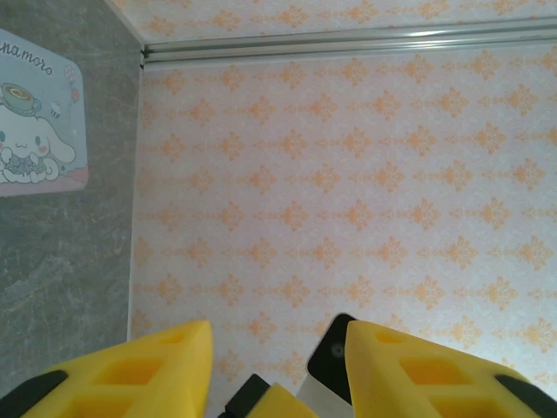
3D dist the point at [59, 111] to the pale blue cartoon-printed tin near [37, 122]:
3.1 cm.
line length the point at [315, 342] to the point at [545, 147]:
55.9 cm.
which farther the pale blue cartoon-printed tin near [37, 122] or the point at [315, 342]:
The point at [315, 342].
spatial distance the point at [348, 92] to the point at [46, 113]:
53.1 cm.
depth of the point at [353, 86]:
67.6 cm.
